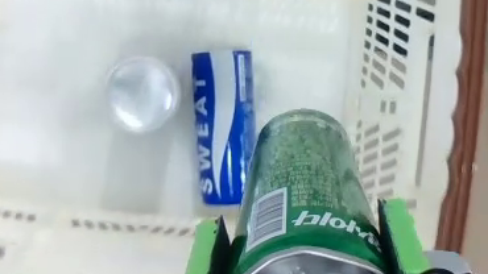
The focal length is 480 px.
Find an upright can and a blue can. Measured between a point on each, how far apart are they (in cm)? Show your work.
Upright can: at (143, 92), depth ~ 39.6 cm
Blue can: at (222, 123), depth ~ 39.1 cm
Difference across the image ~ 7.4 cm
Depth difference = 39.6 - 39.1 = 0.5 cm
Total distance = sqrt(difference across the image**2 + depth difference**2) = sqrt(7.4**2 + 0.5**2) = 7.4 cm
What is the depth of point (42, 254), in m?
0.283
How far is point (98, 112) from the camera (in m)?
0.404
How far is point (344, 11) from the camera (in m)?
0.463
